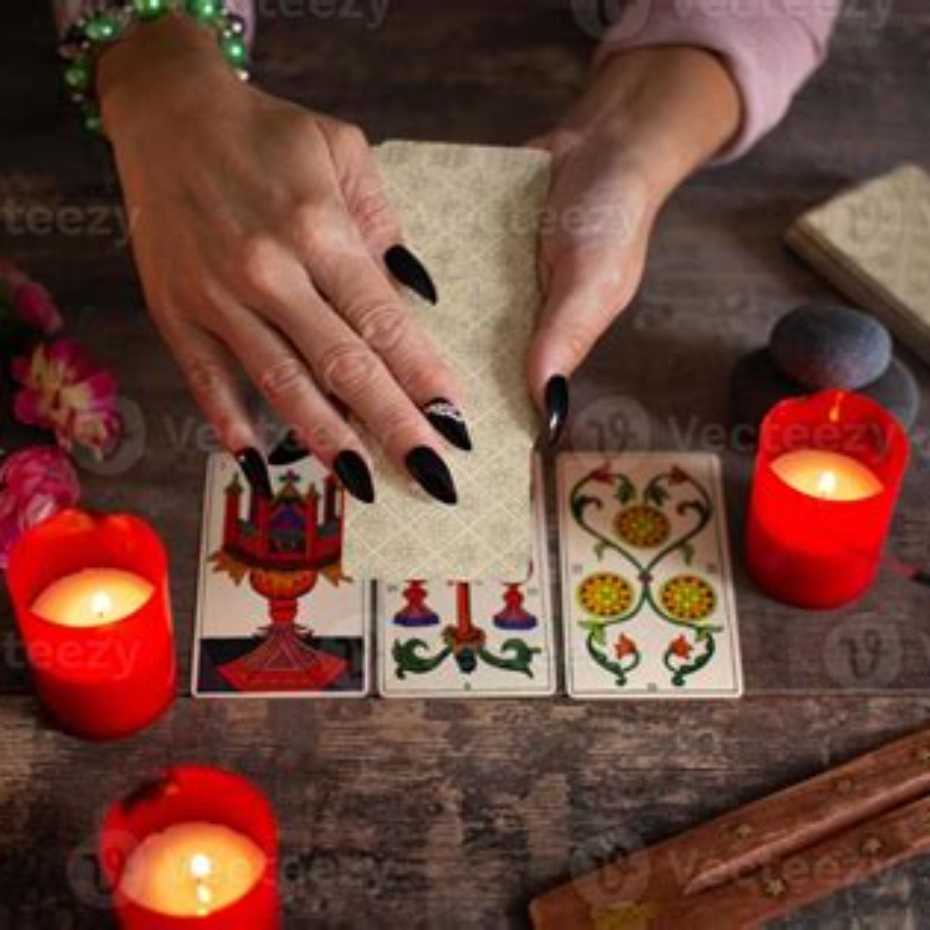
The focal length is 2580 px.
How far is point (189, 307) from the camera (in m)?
0.92
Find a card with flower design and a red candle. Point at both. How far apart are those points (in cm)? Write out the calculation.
Card with flower design: pixel (645, 578), depth ≈ 91.6 cm
Red candle: pixel (95, 622), depth ≈ 86.3 cm
Difference across the image ≈ 18.9 cm
Depth difference = 91.6 - 86.3 = 5.3 cm
Total distance = √(difference across the image² + depth difference²) = √(18.9² + 5.3²) = 19.6 cm
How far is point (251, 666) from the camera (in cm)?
89.0
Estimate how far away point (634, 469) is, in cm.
94.9
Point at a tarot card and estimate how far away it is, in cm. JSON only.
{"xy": [278, 590], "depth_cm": 91.0}
